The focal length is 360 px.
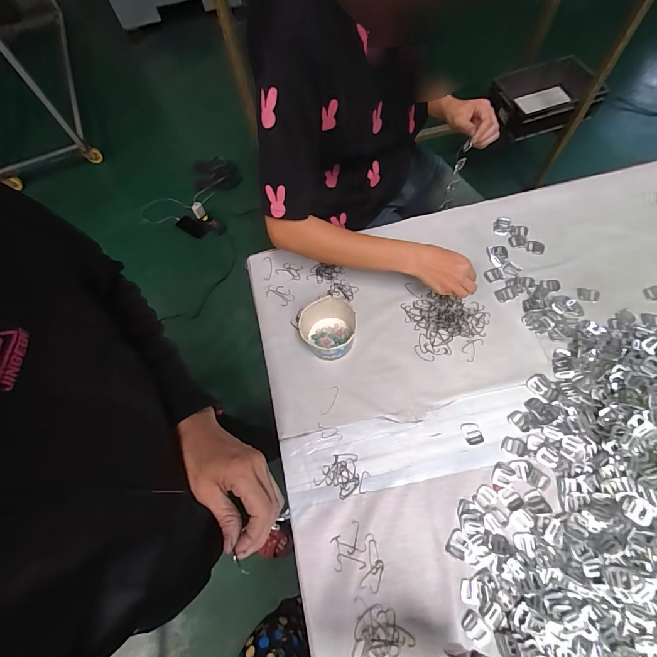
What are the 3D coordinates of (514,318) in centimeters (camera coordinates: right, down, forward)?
(32.9, -1.7, 63.7)

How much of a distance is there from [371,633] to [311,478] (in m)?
0.20

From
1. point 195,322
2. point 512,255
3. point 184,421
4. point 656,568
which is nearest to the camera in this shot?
point 184,421

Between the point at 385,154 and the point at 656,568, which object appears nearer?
the point at 656,568

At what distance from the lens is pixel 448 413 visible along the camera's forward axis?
0.58 m

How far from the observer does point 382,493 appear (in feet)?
1.75

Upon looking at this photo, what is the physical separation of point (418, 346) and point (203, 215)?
151.4cm

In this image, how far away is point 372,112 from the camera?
0.61 metres

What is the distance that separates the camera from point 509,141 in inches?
60.66

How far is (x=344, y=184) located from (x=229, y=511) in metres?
0.63

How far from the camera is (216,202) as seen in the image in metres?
1.87

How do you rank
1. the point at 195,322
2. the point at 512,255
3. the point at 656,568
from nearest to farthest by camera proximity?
the point at 656,568 < the point at 512,255 < the point at 195,322

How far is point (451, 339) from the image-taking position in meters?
0.63

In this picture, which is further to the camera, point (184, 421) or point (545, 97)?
point (545, 97)

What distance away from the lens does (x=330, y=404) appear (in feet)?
1.95

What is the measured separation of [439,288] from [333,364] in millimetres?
218

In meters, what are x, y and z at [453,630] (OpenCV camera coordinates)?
(0.160, 0.386, 0.460)

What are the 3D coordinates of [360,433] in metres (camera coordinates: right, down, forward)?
(0.051, 0.166, 0.571)

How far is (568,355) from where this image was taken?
0.60 meters

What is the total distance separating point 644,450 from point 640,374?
11.7cm

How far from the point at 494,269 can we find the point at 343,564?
55.8cm

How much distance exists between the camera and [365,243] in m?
0.59

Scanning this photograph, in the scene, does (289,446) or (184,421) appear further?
(289,446)
